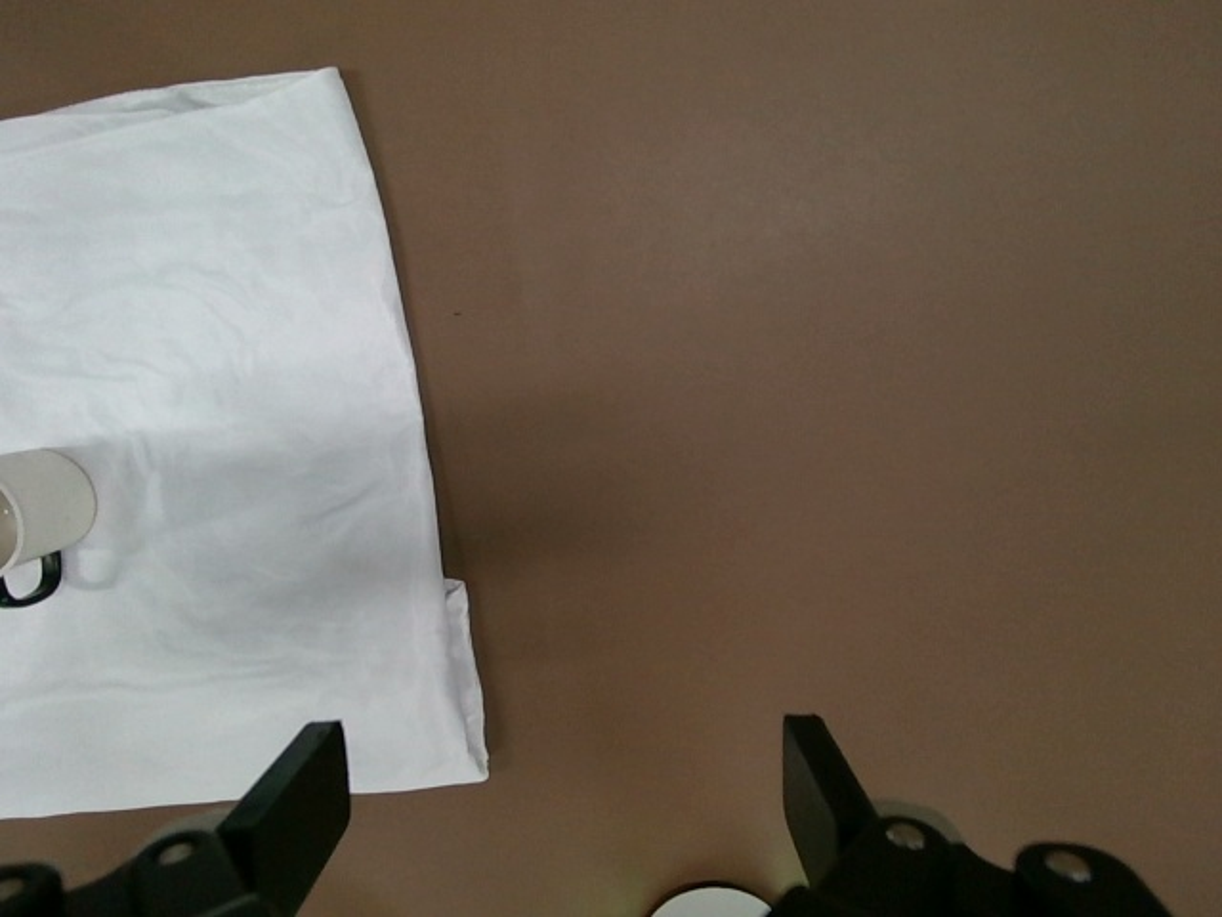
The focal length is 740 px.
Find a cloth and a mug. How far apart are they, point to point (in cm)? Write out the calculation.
Cloth: pixel (205, 344), depth ≈ 59.1 cm
Mug: pixel (48, 505), depth ≈ 56.7 cm
Difference in the image plane ≈ 16.8 cm
Depth difference = 59.1 − 56.7 = 2.4 cm
Distance = √(difference in the image plane² + depth difference²) = √(16.8² + 2.4²) = 17.0 cm
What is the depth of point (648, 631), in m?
0.64
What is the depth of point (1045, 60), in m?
0.53
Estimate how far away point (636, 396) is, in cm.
59.5
